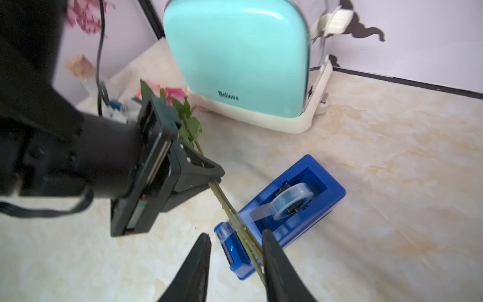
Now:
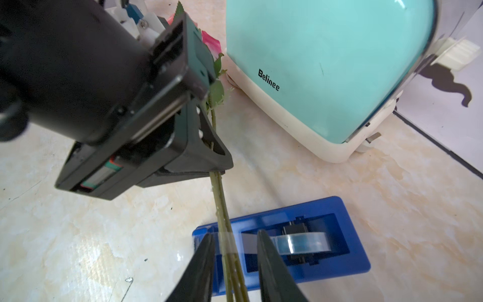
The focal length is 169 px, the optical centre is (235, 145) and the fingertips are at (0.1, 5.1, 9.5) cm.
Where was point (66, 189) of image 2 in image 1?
[119, 234]
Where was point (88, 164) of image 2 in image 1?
[127, 210]
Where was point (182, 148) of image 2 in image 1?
[179, 172]
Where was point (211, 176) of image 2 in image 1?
[210, 186]
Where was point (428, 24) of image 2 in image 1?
[300, 19]
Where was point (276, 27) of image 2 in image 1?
[215, 59]
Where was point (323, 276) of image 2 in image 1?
[314, 213]
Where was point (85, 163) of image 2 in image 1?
[125, 210]
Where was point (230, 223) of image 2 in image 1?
[236, 210]
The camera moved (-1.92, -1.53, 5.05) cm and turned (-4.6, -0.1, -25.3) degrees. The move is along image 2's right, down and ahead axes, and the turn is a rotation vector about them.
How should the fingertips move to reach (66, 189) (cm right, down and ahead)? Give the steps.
Same point in image 1: (119, 234)
Lens distortion: small, but non-square pixels can throw off triangulation
Depth ≈ 9.3 cm
Right of the camera = (x − centre x) × depth / focal length = (66 − 235) × 9.3 / 169 = -9.3 cm
Down from the camera = (y − centre y) × depth / focal length = (189 − 145) × 9.3 / 169 = 2.4 cm
From the fingertips = (right, down, depth) − fingertips = (-9.3, 2.4, 9.3) − (0.1, 5.1, 9.5) = (-9.4, -2.7, -0.2) cm
If I closed now, would that point be between the fingertips? no
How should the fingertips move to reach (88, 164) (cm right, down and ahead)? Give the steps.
Same point in image 1: (127, 210)
Lens distortion: small, but non-square pixels can throw off triangulation
Depth ≈ 8.2 cm
Right of the camera = (x − centre x) × depth / focal length = (88 − 235) × 8.2 / 169 = -7.1 cm
Down from the camera = (y − centre y) × depth / focal length = (164 − 145) × 8.2 / 169 = 0.9 cm
From the fingertips = (right, down, depth) − fingertips = (-7.1, 0.9, 8.2) − (0.1, 5.1, 9.5) = (-7.2, -4.2, -1.3) cm
If I closed now, would that point be between the fingertips? no
